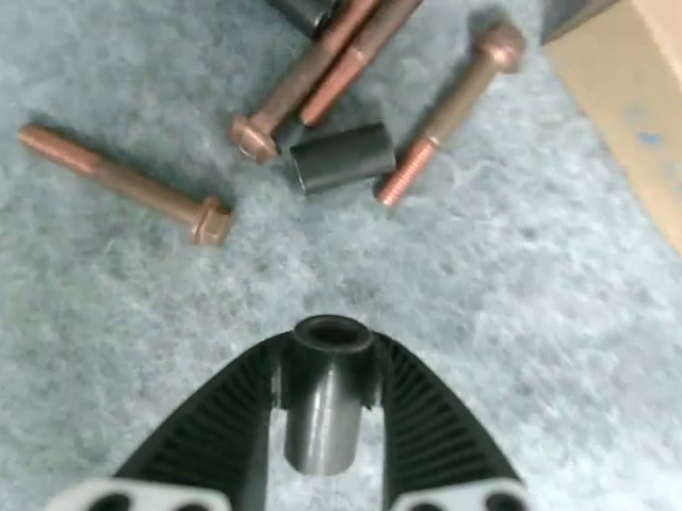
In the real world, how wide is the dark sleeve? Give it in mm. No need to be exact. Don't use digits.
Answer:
twenty-one millimetres
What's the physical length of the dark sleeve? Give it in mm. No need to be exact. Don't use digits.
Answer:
forty millimetres
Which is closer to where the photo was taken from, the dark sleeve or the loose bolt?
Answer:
the dark sleeve
